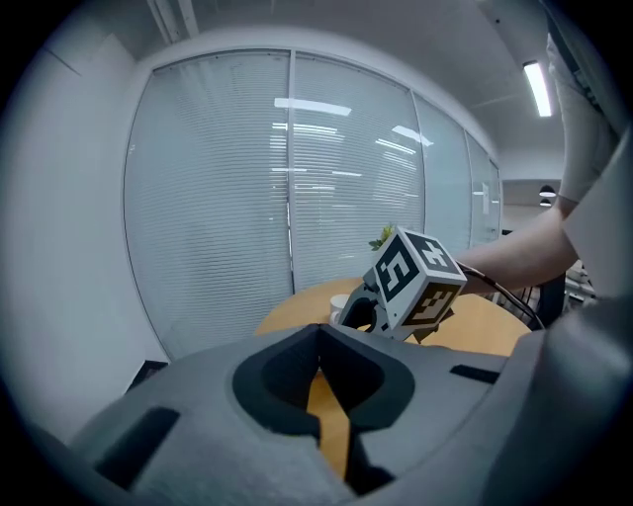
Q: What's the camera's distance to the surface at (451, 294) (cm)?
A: 10.5 centimetres
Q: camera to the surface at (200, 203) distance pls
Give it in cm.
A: 66.5 centimetres
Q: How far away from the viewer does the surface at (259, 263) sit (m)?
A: 0.826 metres
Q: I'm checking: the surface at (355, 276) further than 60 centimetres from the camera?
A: yes
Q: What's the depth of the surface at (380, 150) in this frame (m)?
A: 0.879 metres
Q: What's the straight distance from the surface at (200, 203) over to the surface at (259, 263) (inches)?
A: 18.6 inches
